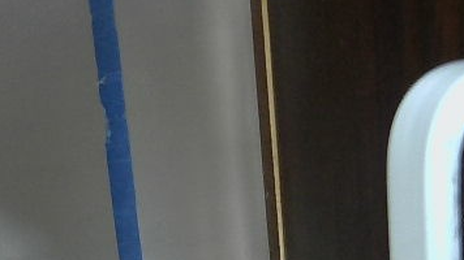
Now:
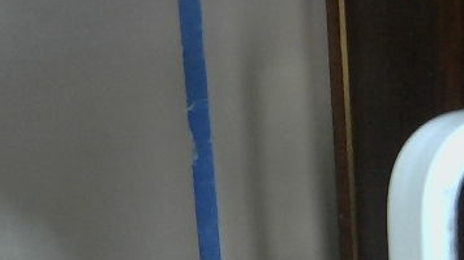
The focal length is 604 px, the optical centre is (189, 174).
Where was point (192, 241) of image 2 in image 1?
[107, 222]
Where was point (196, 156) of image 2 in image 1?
[109, 133]
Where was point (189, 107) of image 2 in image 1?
[100, 80]
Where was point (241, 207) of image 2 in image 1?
[160, 186]
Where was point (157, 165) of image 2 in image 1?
[66, 143]
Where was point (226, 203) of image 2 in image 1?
[143, 182]
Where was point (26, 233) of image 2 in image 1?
out of view
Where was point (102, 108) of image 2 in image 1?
[3, 82]
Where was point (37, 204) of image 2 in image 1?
out of view
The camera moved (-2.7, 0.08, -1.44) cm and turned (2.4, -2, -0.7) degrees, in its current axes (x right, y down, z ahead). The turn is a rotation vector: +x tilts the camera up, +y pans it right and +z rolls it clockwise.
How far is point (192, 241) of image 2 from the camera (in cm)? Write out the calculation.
Same point in image 1: (107, 222)
Lens distortion: small
With the camera's turn undone = (107, 222) rotated by (-2.4, 2, 0.7) degrees = (127, 246)
Parallax in x = 127 - 192 = -65 px
Pixels from centre = 127 - 189 = -62 px
Depth = (focal length * move right - pixels from centre * move ahead) / parallax = (604 * (-2.7) - (-62) * (-1.44)) / (-65) = (-1630.8 - 89.28) / (-65) = -1720.08 / (-65) = 26.5 cm
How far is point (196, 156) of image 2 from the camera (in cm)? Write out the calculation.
Same point in image 1: (109, 133)
Lens distortion: small
With the camera's turn undone = (109, 133) rotated by (-2.4, 2, 0.7) degrees = (131, 158)
Parallax in x = 131 - 196 = -65 px
Pixels from centre = 131 - 189 = -58 px
Depth = (focal length * move right - pixels from centre * move ahead) / parallax = (604 * (-2.7) - (-58) * (-1.44)) / (-65) = (-1630.8 - 83.52) / (-65) = -1714.32 / (-65) = 26.4 cm
